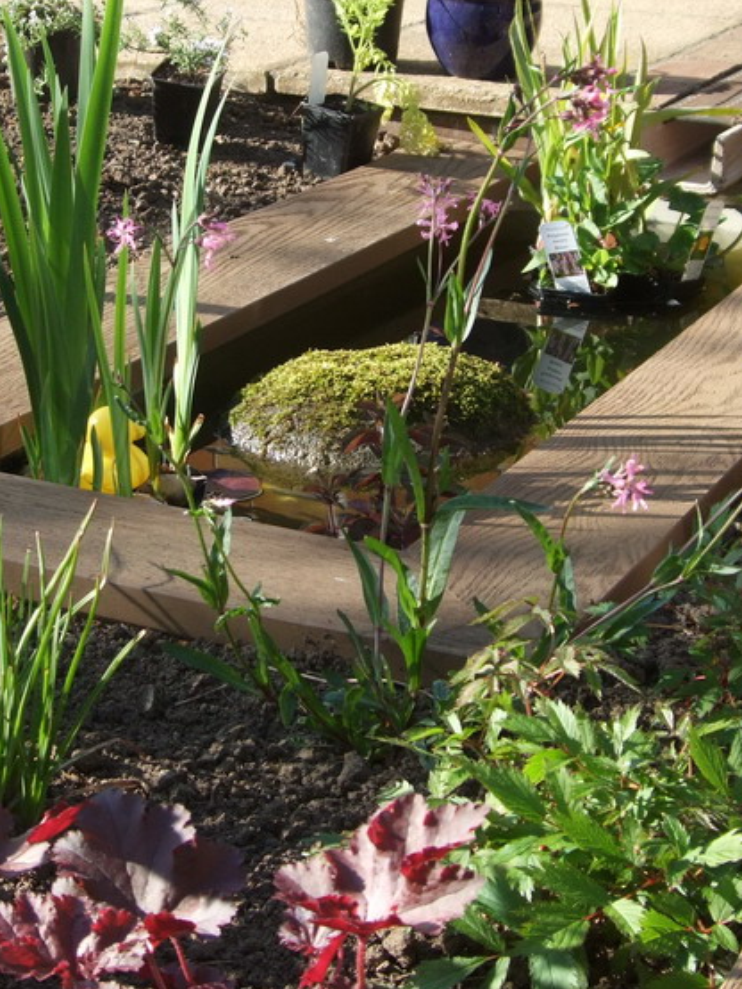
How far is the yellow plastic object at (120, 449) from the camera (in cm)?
224.8
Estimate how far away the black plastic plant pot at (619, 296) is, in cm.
307.4
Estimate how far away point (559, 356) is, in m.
2.87
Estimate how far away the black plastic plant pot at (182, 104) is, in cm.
355.9
